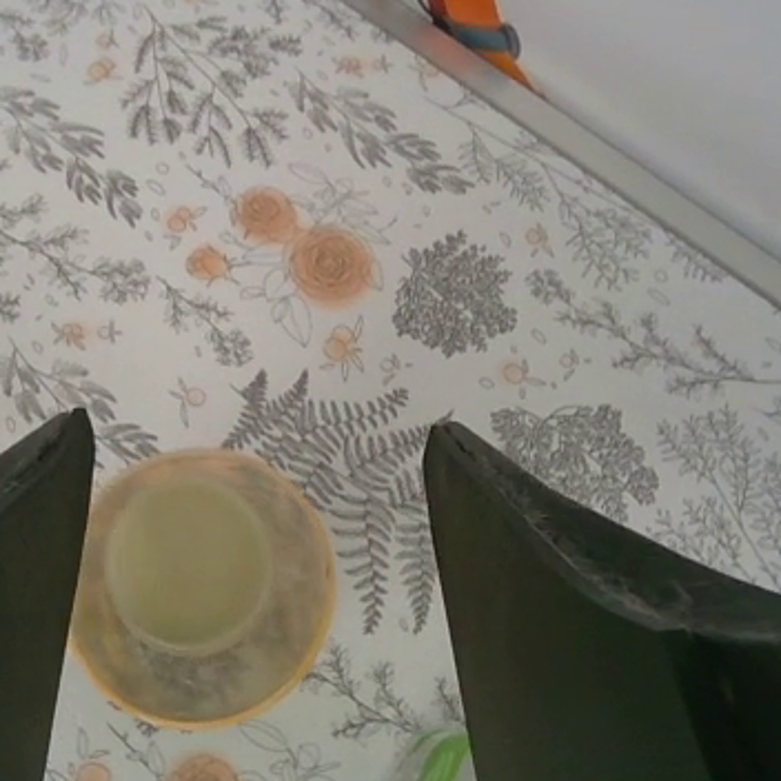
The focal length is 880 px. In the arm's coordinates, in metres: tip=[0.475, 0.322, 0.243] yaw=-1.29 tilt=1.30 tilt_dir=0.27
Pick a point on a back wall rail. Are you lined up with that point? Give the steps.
Back wall rail: pixel (597, 163)
Where the gripper would land if lowered vertically: (250, 604)
Offset right in the picture ≈ 0.176 m
Offset up in the picture ≈ 0.219 m
Picture right, in the arm's axes = (cos(yaw), sin(yaw)) = (cos(-1.29), sin(-1.29)) = (0.277, -0.961)
Picture up, in the arm's axes = (-sin(yaw), cos(yaw)) = (0.961, 0.277)
Move = offset right × picture right + offset up × picture up = 0.176 × (0.277, -0.961) + 0.219 × (0.961, 0.277) = (0.259, -0.108) m
Goal = tip + move = (0.475, 0.322) + (0.259, -0.108) = (0.734, 0.214) m
Length of the move = √(0.259² + (-0.108)²) = 0.281 m
Lined up (within 0.02 m)? 0.281 ≥ 0.02, so no
